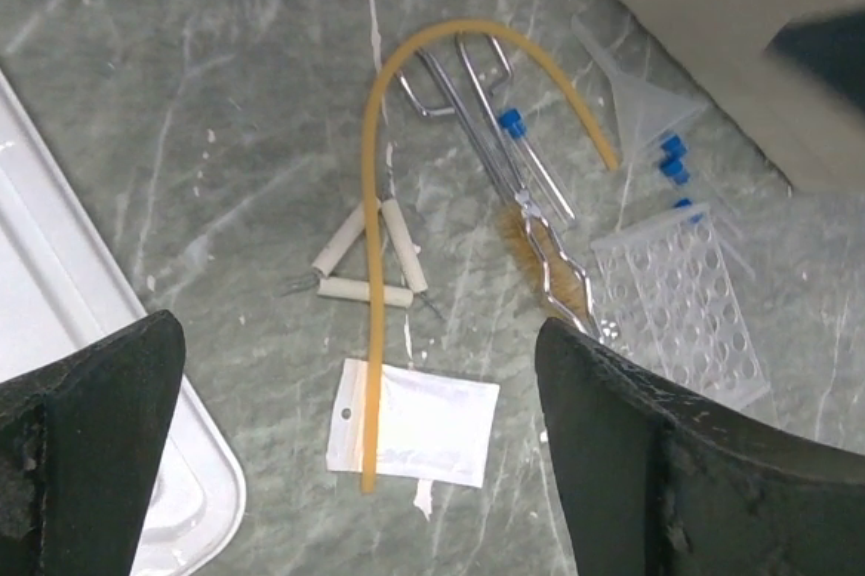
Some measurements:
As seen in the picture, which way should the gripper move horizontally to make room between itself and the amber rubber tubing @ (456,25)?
left

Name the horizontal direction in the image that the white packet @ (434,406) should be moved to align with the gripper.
left

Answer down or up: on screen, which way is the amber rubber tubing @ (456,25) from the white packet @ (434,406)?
up

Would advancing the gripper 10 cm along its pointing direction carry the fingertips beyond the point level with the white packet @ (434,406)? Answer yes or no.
yes

